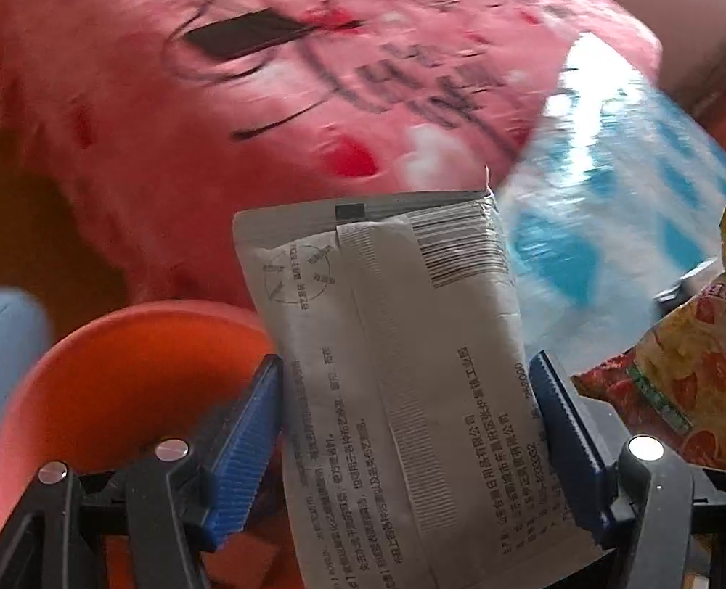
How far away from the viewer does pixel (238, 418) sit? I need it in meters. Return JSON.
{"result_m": 0.094}
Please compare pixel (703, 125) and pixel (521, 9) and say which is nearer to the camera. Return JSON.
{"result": "pixel (521, 9)"}
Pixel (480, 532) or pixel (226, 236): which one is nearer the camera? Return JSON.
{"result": "pixel (480, 532)"}
